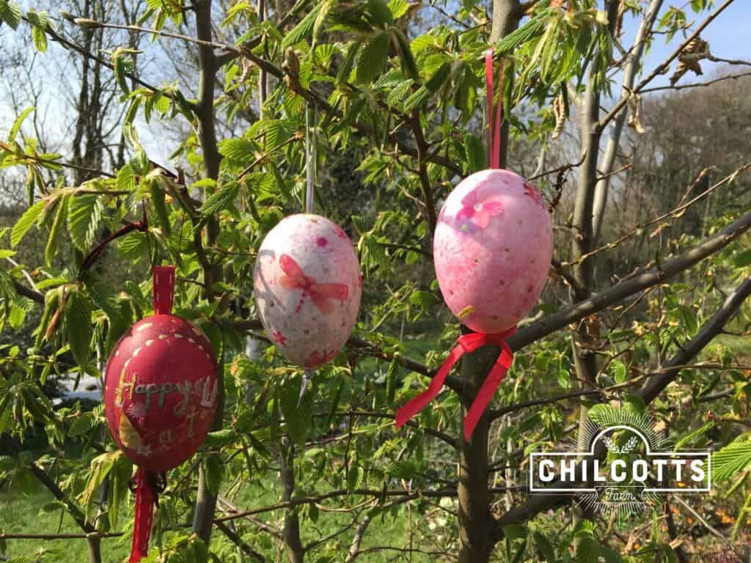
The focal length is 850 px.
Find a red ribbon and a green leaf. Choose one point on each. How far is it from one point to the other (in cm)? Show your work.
Red ribbon: at (483, 389), depth ≈ 36.4 cm
Green leaf: at (78, 326), depth ≈ 34.5 cm
Gap across the image ≈ 17.0 cm
Depth gap = 36.4 - 34.5 = 1.9 cm
Straight-line distance = √(gap across the image² + depth gap²) = √(17.0² + 1.9²) = 17.1 cm
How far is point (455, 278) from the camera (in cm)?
35.1
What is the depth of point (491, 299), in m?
0.34
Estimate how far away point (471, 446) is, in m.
0.51
